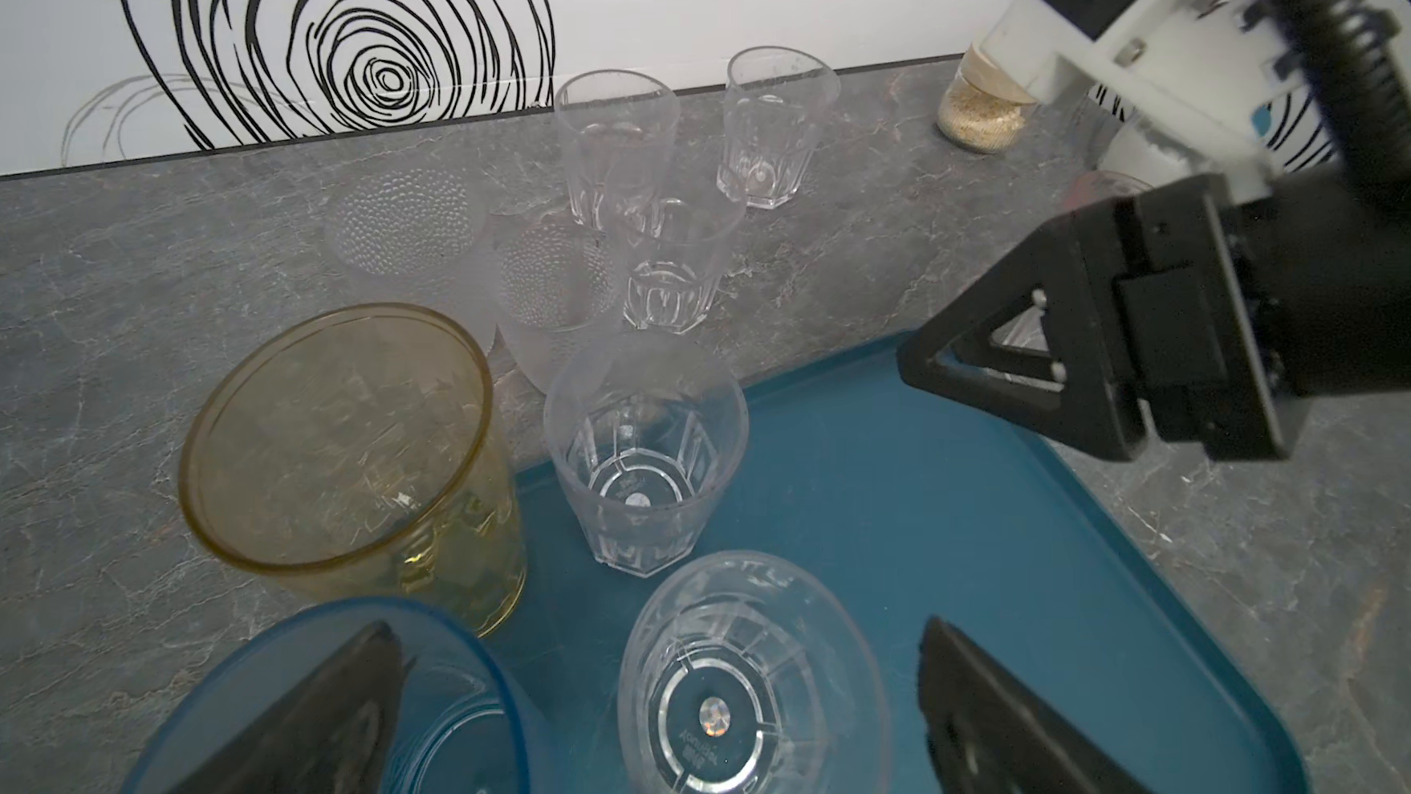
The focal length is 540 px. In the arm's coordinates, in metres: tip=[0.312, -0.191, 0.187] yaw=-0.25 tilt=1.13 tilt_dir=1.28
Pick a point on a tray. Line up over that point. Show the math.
Tray: at (940, 499)
Where the gripper would land: (629, 713)
Error right in the picture ≈ 0.178 m
Error up in the picture ≈ 0.103 m
Picture right, in the arm's axes = (cos(yaw), sin(yaw)) = (cos(-0.25), sin(-0.25)) = (0.969, -0.247)
Picture up, in the arm's axes = (-sin(yaw), cos(yaw)) = (0.247, 0.969)
Move = error right × picture right + error up × picture up = 0.178 × (0.969, -0.247) + 0.103 × (0.247, 0.969) = (0.198, 0.056) m
New position = tip + move = (0.312, -0.191) + (0.198, 0.056) = (0.510, -0.135) m
Length of the move = √(0.198² + 0.056²) = 0.206 m
Lined up already (within 0.02 m)? 0.206 ≥ 0.02, so no
